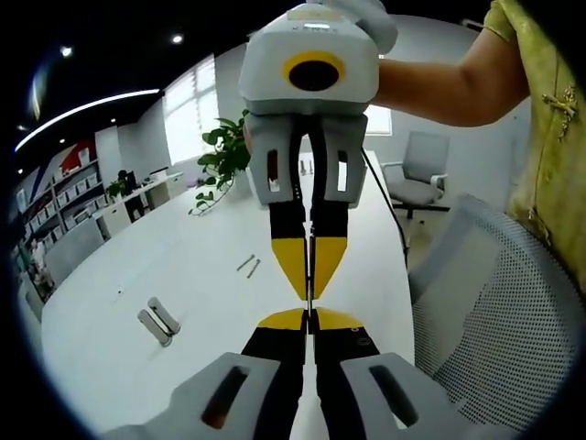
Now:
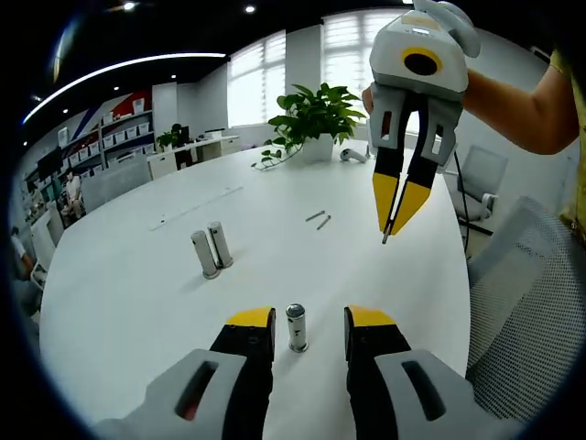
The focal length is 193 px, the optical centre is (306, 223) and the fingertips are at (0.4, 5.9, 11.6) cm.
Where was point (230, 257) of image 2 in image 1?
[177, 323]
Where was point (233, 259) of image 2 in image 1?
[179, 325]
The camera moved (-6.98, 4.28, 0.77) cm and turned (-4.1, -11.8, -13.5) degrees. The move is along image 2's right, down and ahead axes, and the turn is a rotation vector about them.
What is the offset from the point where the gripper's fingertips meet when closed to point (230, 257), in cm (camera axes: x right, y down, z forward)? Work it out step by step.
Same point in image 1: (177, 323)
Lens distortion: too large to triangulate
Estimated depth ≈ 25.5 cm
Right of the camera ≈ -10.8 cm
Down from the camera ≈ 4.8 cm
From the fingertips = (right, down, depth) - fingertips = (-10.8, 4.8, 25.5) - (0.4, 5.9, 11.6) = (-11.2, -1.1, 13.9) cm
Between the fingers? no
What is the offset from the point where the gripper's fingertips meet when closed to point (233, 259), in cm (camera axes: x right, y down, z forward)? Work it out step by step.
Same point in image 1: (179, 325)
Lens distortion: too large to triangulate
Estimated depth ≈ 26.3 cm
Right of the camera ≈ -10.7 cm
Down from the camera ≈ 5.3 cm
From the fingertips = (right, down, depth) - fingertips = (-10.7, 5.3, 26.3) - (0.4, 5.9, 11.6) = (-11.1, -0.6, 14.7) cm
Between the fingers? no
